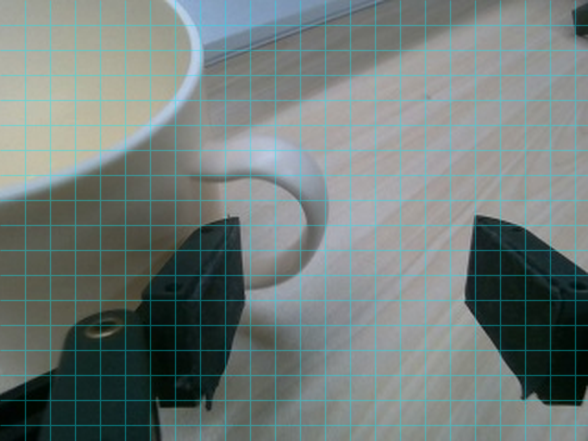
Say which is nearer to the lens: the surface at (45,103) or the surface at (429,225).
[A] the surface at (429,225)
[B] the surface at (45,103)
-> B
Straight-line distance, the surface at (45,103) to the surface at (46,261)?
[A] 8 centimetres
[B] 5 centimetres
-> A
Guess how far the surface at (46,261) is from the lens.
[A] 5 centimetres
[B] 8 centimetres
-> B
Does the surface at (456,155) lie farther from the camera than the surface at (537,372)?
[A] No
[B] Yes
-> B
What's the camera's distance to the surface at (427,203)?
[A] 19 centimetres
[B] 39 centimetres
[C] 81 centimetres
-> A
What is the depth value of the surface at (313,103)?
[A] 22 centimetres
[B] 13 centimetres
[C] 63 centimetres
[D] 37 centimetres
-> A
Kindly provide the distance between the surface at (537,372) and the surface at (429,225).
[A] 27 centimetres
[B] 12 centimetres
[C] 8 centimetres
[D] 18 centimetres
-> B
